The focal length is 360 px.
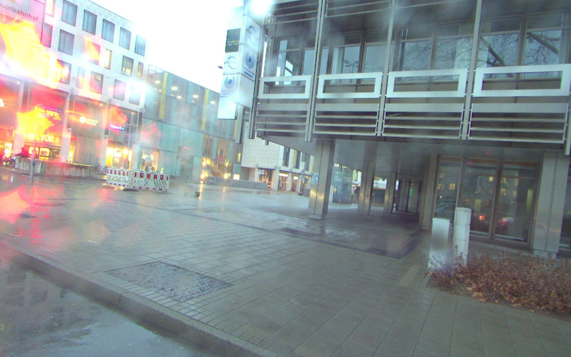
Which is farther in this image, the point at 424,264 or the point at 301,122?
the point at 301,122

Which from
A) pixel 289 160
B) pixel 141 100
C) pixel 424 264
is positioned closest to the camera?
pixel 424 264

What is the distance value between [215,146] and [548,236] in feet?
216

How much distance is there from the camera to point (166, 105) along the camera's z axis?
6106 centimetres

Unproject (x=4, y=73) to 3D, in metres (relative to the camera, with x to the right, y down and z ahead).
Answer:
(-30.58, -11.00, 38.13)

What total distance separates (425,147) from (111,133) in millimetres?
50840

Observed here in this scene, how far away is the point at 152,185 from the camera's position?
19.8 m

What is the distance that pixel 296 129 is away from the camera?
14.4m

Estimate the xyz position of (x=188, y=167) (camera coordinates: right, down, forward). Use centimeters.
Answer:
(-691, -75, 2521)

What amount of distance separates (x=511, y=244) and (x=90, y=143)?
171 feet

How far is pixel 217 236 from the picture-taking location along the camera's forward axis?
26.4 feet

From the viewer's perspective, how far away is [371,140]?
42.6ft

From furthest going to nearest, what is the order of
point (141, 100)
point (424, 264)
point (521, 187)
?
point (141, 100) → point (521, 187) → point (424, 264)

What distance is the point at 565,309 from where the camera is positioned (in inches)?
214

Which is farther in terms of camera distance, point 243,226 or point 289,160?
point 289,160

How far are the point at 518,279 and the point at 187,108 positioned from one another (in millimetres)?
63818

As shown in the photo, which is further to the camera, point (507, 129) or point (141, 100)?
point (141, 100)

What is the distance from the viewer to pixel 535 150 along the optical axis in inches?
445

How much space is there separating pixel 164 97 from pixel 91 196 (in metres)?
49.6

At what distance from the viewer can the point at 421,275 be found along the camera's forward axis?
6820 mm

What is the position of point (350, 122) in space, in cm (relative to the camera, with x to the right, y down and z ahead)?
(242, -200, 1335)

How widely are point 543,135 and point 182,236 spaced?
1060 centimetres

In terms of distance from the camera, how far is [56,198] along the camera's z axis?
1176cm
